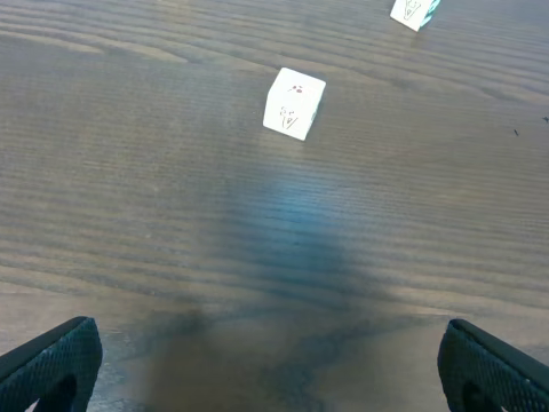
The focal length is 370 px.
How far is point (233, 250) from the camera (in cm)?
20.5
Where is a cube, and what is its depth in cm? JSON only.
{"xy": [295, 90], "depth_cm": 23.1}
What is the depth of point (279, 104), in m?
0.234
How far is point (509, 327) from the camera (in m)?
0.202
